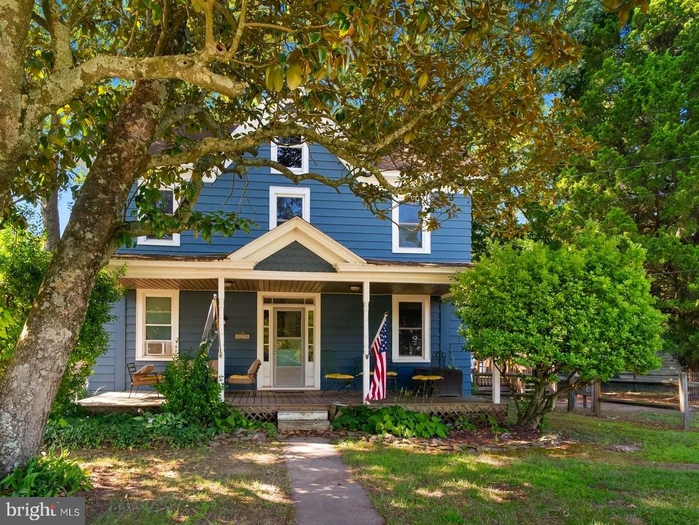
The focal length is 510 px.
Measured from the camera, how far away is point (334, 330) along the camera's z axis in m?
12.9

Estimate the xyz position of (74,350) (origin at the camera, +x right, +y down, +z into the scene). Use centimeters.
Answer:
(-441, 141, 819)

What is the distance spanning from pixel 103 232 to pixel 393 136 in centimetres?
400

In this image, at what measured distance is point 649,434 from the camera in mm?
9992

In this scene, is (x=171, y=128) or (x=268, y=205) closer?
(x=171, y=128)

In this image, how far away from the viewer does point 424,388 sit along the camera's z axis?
11.8m

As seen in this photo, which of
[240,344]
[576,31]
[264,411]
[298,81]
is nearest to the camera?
[298,81]

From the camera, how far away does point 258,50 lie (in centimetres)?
792

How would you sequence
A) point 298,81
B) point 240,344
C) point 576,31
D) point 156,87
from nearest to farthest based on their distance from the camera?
point 298,81 → point 156,87 → point 240,344 → point 576,31

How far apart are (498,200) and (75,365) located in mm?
8011

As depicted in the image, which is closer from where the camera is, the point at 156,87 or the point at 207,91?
the point at 156,87

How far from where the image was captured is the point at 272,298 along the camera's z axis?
12836 mm

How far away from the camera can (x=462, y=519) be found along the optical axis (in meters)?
5.01

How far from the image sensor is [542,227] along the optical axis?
61.0ft

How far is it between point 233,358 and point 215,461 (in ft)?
17.2

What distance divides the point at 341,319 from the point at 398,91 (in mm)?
7558

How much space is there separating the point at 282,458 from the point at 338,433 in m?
2.11

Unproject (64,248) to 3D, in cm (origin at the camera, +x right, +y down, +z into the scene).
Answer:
(-297, -15, 532)

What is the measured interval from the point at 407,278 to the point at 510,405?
225 inches

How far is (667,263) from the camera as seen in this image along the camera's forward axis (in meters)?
16.2

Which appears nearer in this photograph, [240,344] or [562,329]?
[562,329]

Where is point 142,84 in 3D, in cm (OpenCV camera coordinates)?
(-240, -206, 592)

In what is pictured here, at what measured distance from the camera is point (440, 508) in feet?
17.5
